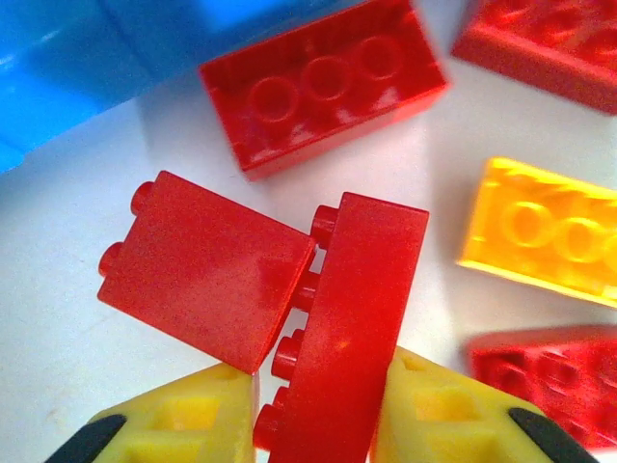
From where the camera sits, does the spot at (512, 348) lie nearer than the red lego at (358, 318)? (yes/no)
no
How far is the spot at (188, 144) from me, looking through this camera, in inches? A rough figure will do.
5 in
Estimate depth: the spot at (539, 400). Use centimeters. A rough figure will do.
10 cm
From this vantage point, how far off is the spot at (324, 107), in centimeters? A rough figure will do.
10 cm
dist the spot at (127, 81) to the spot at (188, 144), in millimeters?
37 mm
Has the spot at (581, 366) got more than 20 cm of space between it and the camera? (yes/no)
no
